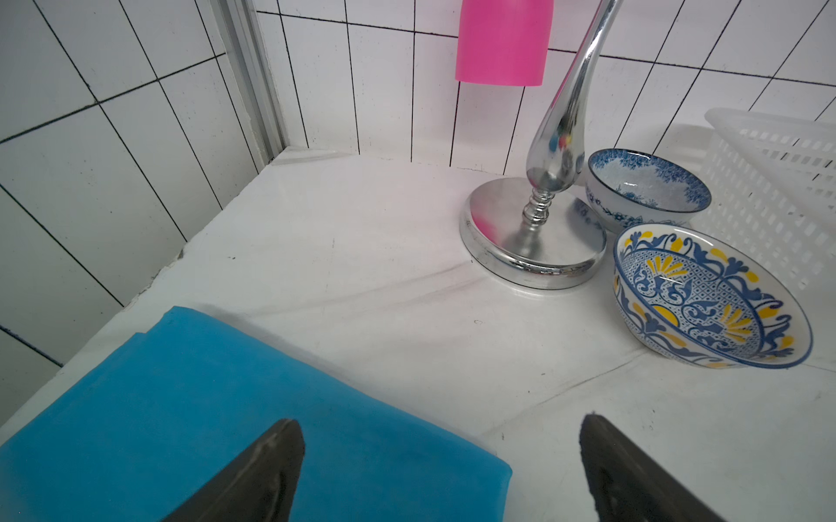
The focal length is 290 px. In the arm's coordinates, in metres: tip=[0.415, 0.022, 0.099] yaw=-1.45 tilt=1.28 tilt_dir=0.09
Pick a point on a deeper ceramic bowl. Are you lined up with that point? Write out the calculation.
Deeper ceramic bowl: at (706, 309)
Where the gripper would land, going straight down: (413, 489)
Offset right in the image ≈ 0.230 m
Offset up in the image ≈ 0.109 m
Image right, in the arm's axes = (cos(yaw), sin(yaw)) = (cos(-1.45), sin(-1.45)) = (0.121, -0.993)
Image up, in the arm's axes = (-sin(yaw), cos(yaw)) = (0.993, 0.121)
Move = offset right × image right + offset up × image up = 0.230 × (0.121, -0.993) + 0.109 × (0.993, 0.121) = (0.136, -0.215) m
Goal = tip + move = (0.415, 0.022) + (0.136, -0.215) = (0.551, -0.193) m
Distance to move = √(0.136² + (-0.215)²) = 0.254 m
Lined up (within 0.02 m)? 0.254 ≥ 0.02, so no
